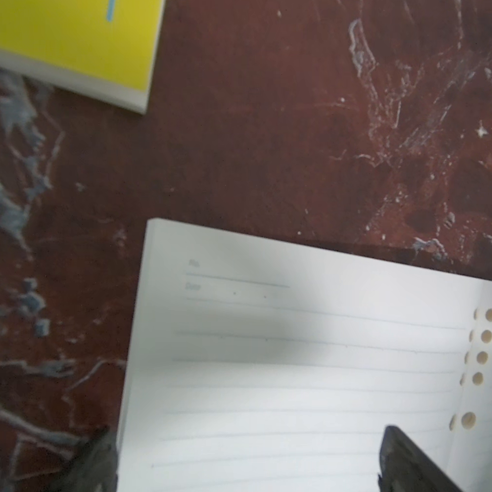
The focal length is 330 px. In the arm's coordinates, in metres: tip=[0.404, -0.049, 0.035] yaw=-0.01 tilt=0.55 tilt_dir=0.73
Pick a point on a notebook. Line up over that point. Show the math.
Notebook: pixel (288, 368)
Going straight down, the gripper lands at: (228, 410)
Gap right in the image ~ 0.023 m
Gap up in the image ~ 0.010 m
Image right, in the arm's axes = (cos(yaw), sin(yaw)) = (cos(-0.01), sin(-0.01)) = (1.000, -0.010)
Image up, in the arm's axes = (-sin(yaw), cos(yaw)) = (0.010, 1.000)
Move = gap right * image right + gap up * image up = 0.023 * (1.000, -0.010) + 0.010 * (0.010, 1.000) = (0.023, 0.010) m
Goal = tip + move = (0.404, -0.049) + (0.023, 0.010) = (0.427, -0.039) m
Distance to move = sqrt(0.023**2 + 0.010**2) = 0.025 m
Lined up to begin with (within 0.02 m)? 0.025 >= 0.02, so no
